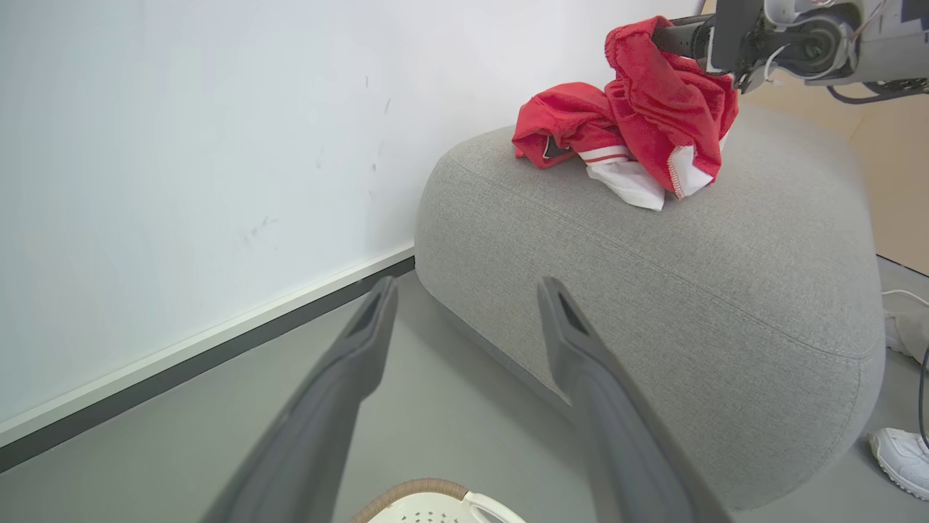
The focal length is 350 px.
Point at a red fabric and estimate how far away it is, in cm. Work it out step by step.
Location: (672, 102)
Edge pixels: (634, 24), (714, 180)
Size in pixels = √((714 − 634)² + (180 − 24)²) = 175 px
Actual size ≈ 16.7 cm
Depth = focal length × actual size / size in pixels = 350 × 16.7 / 175 = 33.4 cm
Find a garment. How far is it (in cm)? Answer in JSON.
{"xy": [566, 126], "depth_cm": 35.7}
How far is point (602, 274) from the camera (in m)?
0.356
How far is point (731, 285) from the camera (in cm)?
31.0
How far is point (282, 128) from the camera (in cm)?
43.1
